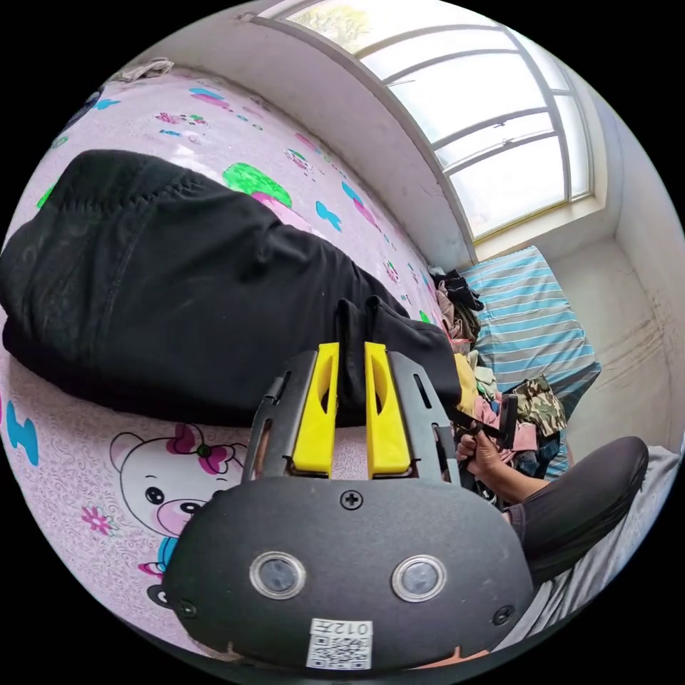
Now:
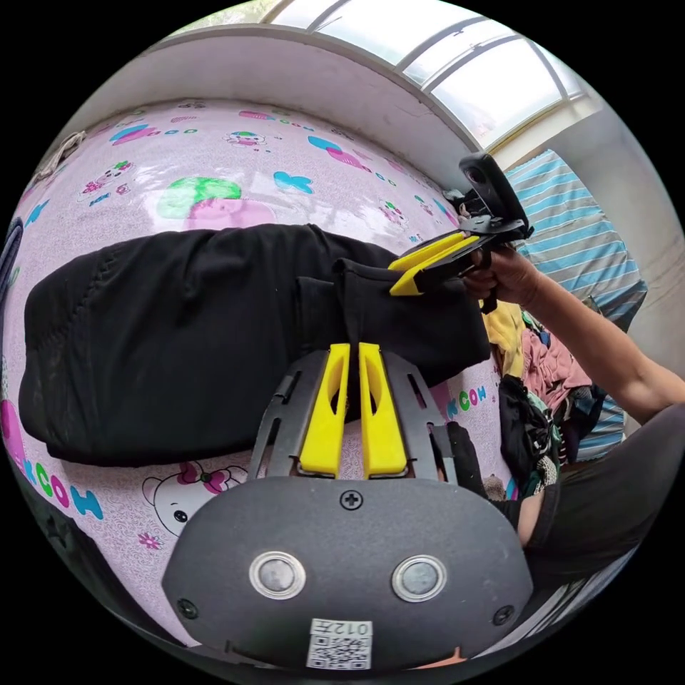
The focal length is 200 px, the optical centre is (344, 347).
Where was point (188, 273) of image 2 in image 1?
[264, 241]
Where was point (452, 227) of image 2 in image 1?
[430, 298]
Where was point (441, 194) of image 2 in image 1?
[426, 268]
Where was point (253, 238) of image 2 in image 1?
[316, 245]
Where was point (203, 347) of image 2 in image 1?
[260, 308]
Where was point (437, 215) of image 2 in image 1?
[421, 284]
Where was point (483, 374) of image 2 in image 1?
hidden
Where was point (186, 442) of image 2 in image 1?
[216, 393]
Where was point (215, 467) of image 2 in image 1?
[219, 440]
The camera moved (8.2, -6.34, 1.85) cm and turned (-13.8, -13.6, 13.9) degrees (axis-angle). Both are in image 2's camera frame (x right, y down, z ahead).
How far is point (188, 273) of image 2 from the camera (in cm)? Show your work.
Match in image 1: (264, 241)
Lens distortion: too large to triangulate
Depth ≈ 15.5 cm
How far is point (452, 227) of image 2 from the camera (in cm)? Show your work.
Match in image 1: (430, 298)
Lens distortion: too large to triangulate
Depth ≈ 89.0 cm
